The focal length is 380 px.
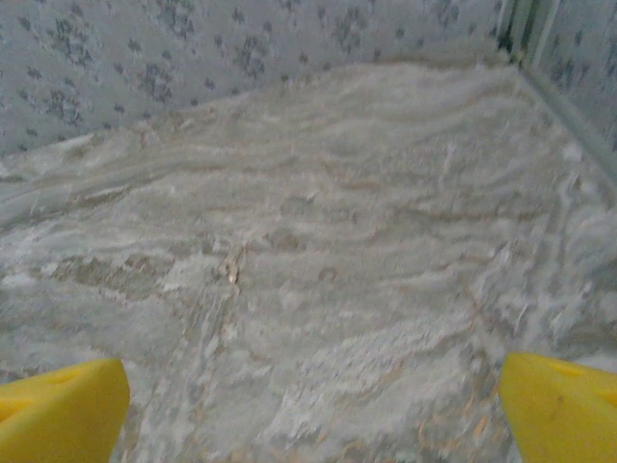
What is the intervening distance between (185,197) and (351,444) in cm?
26.2

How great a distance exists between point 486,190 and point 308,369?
0.202 metres

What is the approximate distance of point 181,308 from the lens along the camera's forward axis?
30.2 cm

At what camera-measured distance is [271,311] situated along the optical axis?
0.287 m

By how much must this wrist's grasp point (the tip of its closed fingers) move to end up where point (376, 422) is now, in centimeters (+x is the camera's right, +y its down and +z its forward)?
(4.0, 8.3, 13.8)

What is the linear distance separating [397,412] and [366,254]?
0.115 meters

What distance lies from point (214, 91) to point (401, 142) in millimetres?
215

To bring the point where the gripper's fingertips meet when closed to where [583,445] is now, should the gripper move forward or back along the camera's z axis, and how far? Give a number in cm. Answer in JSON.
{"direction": "back", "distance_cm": 2.6}

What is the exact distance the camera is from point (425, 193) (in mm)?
319

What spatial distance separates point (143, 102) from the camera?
1.363 ft

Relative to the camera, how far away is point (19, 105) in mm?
396

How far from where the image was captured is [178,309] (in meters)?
0.302

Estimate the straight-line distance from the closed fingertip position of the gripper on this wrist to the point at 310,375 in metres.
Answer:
0.173

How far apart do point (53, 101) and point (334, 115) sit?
300 millimetres

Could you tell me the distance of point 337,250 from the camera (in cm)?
30.4

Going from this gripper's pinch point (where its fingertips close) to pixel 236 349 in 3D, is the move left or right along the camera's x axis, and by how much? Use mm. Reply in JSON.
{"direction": "left", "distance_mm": 55}

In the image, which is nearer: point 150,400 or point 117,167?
point 150,400

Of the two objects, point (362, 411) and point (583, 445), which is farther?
point (362, 411)

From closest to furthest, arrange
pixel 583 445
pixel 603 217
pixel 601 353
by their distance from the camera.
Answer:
pixel 583 445 → pixel 601 353 → pixel 603 217

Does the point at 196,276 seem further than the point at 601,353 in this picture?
Yes

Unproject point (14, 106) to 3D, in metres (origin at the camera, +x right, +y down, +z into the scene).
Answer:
(-0.314, -0.132, 0.396)

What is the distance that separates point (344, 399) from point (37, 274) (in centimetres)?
30.5

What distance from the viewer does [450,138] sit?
34.8 centimetres

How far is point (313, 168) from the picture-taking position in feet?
1.177

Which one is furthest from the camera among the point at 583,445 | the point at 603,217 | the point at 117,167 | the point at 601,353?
the point at 117,167

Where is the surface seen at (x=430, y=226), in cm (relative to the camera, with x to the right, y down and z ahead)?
(9.6, -0.4, 30.1)

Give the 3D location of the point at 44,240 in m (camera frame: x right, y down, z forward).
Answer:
(-0.265, 0.010, 0.371)
